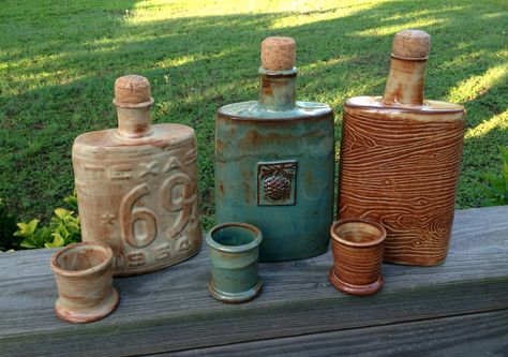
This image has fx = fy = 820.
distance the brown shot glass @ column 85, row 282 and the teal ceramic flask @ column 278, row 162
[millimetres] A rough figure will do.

180

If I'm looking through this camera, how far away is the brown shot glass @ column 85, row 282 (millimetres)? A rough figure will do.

620

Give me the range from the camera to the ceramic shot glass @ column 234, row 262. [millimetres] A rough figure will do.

637

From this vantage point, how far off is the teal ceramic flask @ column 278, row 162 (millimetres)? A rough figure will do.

666

